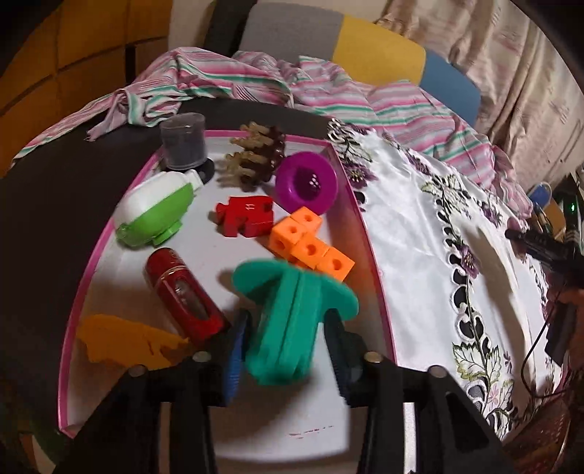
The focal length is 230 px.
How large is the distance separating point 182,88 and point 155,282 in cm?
44.9

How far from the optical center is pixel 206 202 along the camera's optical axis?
0.622 ft

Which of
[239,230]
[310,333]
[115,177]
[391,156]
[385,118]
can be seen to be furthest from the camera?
[385,118]

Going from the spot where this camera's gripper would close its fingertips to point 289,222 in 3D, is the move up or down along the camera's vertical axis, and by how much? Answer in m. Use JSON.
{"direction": "up", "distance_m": 0.058}

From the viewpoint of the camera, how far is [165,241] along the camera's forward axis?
15.9 centimetres

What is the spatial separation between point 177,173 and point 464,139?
792 millimetres

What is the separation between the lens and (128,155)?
22.1 cm

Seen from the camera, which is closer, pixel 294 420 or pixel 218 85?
pixel 294 420

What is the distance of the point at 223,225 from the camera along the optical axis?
0.576ft

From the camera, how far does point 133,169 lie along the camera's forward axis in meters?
0.207

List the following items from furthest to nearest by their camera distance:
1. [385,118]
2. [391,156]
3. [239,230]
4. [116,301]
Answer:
[385,118], [391,156], [239,230], [116,301]

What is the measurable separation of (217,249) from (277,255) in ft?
0.151

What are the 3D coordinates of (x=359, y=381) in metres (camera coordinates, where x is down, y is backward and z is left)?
(0.043, -0.065, -0.025)

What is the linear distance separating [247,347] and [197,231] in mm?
112

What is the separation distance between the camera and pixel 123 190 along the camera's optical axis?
0.611 feet

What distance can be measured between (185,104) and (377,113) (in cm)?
53.2

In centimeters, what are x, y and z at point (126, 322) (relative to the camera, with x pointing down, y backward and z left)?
(3.7, -9.6, 8.8)

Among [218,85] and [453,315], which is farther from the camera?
[218,85]

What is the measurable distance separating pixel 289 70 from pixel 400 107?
37.3cm

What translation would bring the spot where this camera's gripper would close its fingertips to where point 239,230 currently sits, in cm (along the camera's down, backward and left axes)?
(-5.4, -4.3, 3.7)

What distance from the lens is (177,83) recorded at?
0.342 metres

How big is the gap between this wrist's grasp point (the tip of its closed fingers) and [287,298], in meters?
0.032

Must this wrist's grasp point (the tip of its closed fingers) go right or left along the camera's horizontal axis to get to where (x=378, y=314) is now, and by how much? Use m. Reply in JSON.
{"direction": "right", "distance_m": 0.058}

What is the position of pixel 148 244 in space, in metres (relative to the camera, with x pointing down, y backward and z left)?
(-0.009, -0.154, 0.111)

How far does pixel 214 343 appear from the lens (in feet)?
0.270

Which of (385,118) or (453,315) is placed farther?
(385,118)

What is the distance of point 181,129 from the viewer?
0.154m
